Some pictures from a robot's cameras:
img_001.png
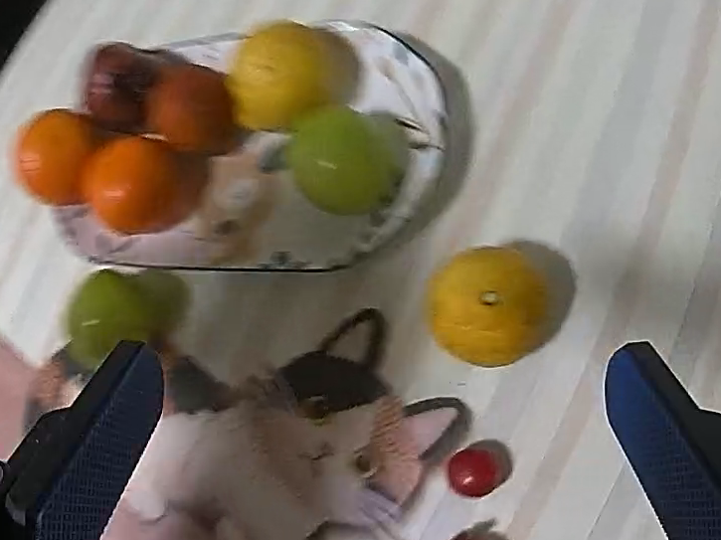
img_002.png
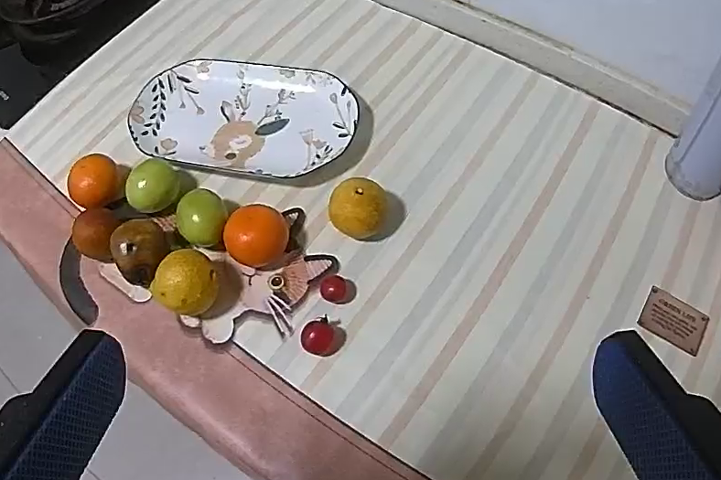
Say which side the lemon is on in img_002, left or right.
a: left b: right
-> a
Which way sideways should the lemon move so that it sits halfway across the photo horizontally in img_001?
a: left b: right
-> a
